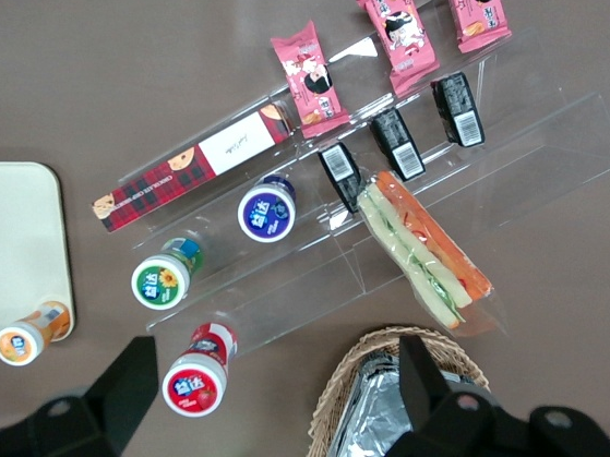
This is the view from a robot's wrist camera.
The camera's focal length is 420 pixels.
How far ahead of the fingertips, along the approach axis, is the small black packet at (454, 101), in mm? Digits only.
269
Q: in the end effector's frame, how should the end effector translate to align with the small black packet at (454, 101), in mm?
right by 150; up by 111
